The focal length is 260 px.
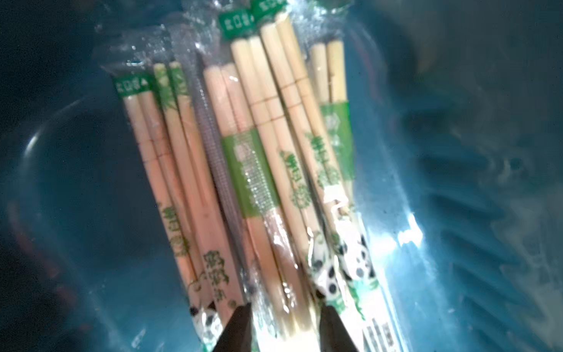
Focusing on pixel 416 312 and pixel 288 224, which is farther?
pixel 416 312

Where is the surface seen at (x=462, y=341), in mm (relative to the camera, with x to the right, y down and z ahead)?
(82, 70, 117)

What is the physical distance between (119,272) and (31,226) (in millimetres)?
33

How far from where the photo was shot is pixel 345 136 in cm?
9.0

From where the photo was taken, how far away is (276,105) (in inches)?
3.26

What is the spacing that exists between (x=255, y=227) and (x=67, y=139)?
0.071 metres

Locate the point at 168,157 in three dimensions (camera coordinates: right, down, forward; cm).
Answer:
(-3.8, -0.6, 8.6)

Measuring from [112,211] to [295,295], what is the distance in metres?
0.073

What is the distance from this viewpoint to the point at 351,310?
0.099 metres

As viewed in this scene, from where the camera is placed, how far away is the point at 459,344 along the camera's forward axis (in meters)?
0.118

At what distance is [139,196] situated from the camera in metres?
0.094

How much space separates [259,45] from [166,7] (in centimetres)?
3.2

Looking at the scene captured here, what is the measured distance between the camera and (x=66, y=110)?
0.283ft

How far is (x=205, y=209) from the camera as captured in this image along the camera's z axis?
88 mm

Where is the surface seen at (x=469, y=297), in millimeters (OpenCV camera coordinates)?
(77, 47, 106)

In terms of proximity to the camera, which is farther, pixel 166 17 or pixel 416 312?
pixel 416 312

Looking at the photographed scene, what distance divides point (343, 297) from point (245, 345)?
40mm

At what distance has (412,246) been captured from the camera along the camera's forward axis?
0.107m

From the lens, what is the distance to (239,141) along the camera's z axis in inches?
3.29

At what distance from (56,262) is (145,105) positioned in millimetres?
66

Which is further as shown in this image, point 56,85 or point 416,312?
point 416,312
